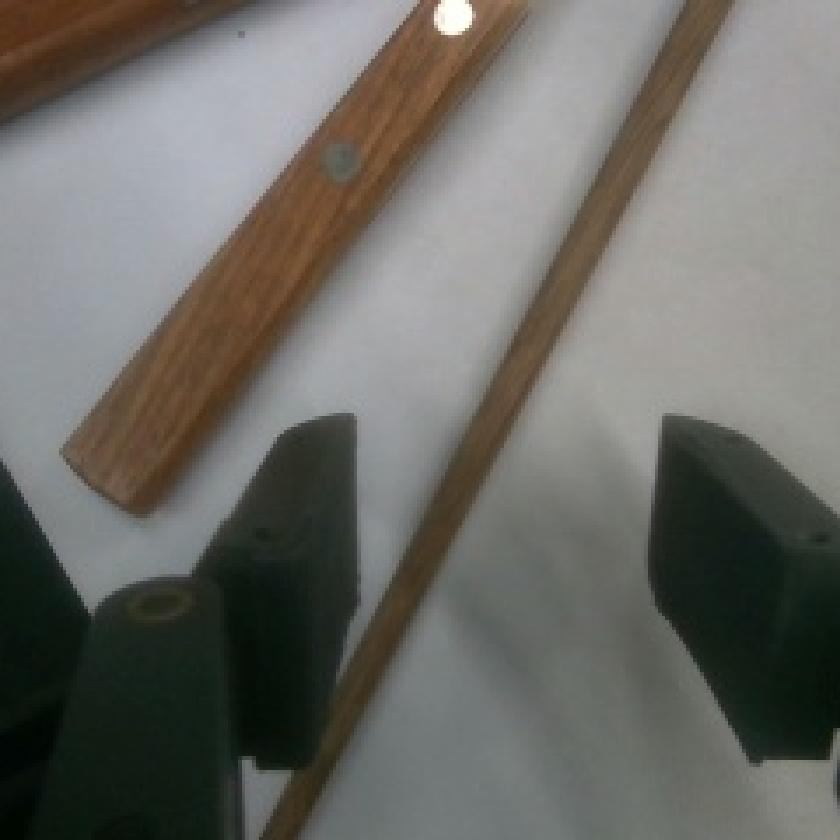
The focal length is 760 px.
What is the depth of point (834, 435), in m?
0.119
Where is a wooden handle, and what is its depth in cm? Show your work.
Position in the image: (155, 414)
Opposite edges: (255, 203), (333, 262)
Span in the image = sqrt((333 - 255)**2 + (262 - 203)**2) = 98 px
Actual span ~ 1.4 cm
Distance from the camera = focal length * actual span / span in the image = 760 * 1.4 / 98 = 10.9 cm
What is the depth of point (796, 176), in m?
0.120
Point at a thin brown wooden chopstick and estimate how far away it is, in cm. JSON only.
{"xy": [481, 446], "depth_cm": 11.8}
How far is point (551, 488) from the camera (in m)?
0.120
